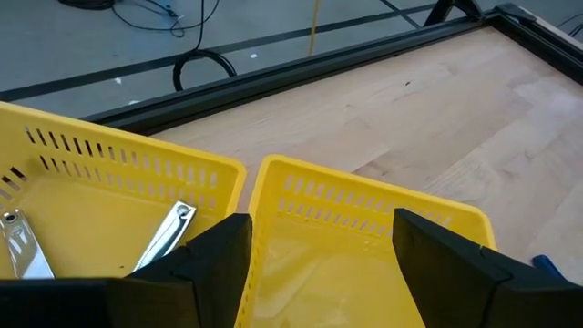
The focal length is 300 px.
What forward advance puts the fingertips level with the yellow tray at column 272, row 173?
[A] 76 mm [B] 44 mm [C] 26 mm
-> [A]
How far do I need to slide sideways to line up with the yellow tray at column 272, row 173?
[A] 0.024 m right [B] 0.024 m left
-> [B]
